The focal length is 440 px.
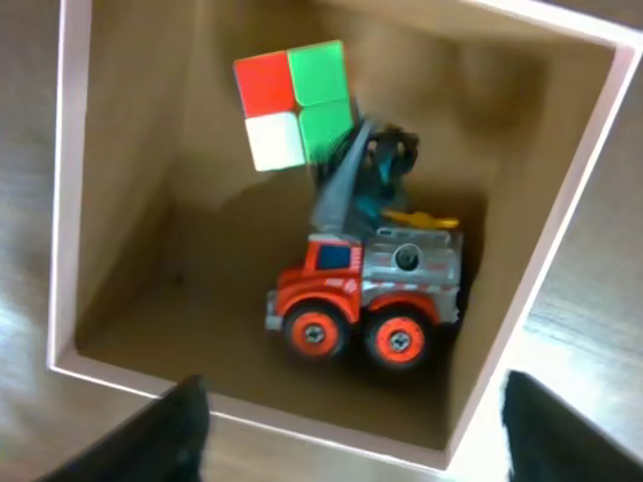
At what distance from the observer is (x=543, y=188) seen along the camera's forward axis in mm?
165

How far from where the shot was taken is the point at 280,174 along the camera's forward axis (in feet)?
0.86

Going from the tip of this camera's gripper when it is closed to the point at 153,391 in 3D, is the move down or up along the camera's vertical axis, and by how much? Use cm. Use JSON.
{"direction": "down", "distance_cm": 3.1}

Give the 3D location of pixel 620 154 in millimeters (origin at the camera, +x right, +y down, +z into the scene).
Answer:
(169, -49, 235)

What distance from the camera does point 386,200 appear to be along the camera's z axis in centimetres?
22.9

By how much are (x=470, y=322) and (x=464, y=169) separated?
3.53 inches

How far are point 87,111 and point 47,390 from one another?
0.839ft

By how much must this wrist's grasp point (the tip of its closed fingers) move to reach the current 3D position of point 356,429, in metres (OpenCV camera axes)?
(0.011, 0.051, 0.102)

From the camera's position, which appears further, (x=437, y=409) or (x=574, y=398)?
(x=574, y=398)

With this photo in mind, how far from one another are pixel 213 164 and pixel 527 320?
220 millimetres

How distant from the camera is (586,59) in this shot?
0.15 m

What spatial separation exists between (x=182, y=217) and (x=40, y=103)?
0.11 metres

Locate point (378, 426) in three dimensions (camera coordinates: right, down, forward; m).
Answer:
(0.027, 0.086, 0.201)

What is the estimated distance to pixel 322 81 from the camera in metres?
0.20

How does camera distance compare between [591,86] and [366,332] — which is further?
[366,332]

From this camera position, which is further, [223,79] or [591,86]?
[223,79]

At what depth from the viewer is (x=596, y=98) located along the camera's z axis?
142 millimetres

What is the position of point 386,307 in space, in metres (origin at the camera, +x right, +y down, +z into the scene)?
(0.033, 0.034, 0.220)

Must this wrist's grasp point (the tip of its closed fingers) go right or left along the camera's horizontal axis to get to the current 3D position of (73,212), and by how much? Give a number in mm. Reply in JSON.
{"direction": "left", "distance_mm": 107}

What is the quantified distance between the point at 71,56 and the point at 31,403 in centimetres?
29.3

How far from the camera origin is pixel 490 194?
0.800ft

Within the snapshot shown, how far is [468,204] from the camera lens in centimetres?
25.1

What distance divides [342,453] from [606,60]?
29.3cm

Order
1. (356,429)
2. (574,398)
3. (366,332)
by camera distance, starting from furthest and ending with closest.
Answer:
(574,398), (366,332), (356,429)

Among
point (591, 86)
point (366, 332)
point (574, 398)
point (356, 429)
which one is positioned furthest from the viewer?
point (574, 398)

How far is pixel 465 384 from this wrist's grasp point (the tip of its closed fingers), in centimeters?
11.8

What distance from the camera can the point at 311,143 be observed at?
0.20 metres
